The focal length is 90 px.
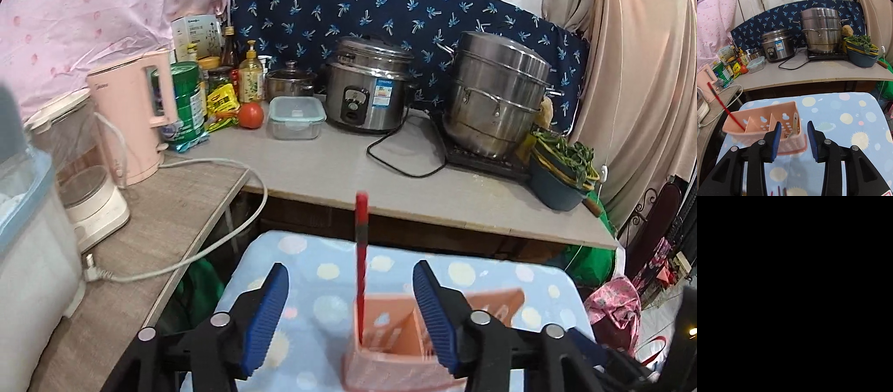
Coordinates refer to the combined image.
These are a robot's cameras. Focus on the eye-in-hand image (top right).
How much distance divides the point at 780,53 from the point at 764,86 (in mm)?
321

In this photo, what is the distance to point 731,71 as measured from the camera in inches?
28.09

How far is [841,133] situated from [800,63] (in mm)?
503

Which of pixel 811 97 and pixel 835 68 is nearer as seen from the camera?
pixel 811 97

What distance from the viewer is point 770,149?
0.228ft

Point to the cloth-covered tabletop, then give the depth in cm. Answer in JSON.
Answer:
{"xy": [846, 120], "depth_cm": 27.0}

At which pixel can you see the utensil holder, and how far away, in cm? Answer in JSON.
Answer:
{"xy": [763, 120], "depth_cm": 22.5}

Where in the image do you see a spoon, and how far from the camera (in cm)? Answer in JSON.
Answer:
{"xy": [793, 128], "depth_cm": 20.7}

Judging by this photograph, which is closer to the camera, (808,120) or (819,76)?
(808,120)

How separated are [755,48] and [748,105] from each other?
0.676 meters

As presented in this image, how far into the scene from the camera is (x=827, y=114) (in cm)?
30.8

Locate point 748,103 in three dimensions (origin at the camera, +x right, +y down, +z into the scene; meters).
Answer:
(-0.255, 0.029, 0.464)

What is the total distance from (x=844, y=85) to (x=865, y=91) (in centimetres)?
20.2

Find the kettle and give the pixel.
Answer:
[706, 81]

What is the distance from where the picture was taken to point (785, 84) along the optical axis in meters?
0.462

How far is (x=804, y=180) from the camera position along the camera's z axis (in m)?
0.167

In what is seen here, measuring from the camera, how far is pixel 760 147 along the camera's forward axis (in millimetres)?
66

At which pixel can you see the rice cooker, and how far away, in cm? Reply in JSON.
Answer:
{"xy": [777, 45], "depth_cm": 59.6}

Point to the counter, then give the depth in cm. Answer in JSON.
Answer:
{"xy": [816, 72], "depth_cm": 47.1}

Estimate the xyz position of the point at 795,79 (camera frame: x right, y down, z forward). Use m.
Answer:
(0.001, -0.091, 0.458)

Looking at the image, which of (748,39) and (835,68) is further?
(748,39)

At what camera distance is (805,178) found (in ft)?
0.565

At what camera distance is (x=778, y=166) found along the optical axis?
21.0 cm
